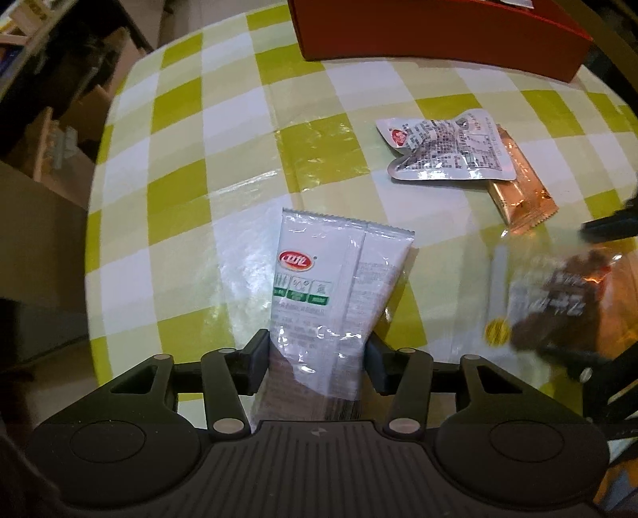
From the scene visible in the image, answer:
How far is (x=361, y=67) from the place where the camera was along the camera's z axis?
0.204 m

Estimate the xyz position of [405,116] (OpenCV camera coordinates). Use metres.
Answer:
(0.063, -0.110, 0.188)

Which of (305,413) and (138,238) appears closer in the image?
(305,413)

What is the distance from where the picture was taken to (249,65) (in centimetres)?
22.1

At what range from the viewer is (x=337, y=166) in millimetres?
184

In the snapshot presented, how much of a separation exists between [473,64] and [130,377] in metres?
0.321

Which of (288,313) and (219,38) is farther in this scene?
(219,38)

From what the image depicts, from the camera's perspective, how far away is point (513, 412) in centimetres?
5.7

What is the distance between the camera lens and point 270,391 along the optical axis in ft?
0.448

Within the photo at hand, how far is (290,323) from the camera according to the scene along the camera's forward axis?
0.143 m

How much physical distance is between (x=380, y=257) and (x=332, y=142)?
9.5 cm

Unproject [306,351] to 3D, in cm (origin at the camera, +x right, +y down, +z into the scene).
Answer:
(-0.6, 3.9, 14.0)

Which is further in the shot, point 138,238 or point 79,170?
point 79,170

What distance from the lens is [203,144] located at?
0.668ft

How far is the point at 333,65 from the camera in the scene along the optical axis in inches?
8.20

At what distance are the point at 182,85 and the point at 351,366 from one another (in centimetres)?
28.6

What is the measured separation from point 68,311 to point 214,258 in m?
0.160

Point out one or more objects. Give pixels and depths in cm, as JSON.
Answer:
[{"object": "table", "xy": [179, 167], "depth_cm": 20.1}, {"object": "red bin", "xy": [438, 36], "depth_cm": 17.2}, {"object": "white pouch", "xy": [339, 287], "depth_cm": 14.4}, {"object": "copper packet", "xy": [522, 195], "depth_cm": 15.8}]
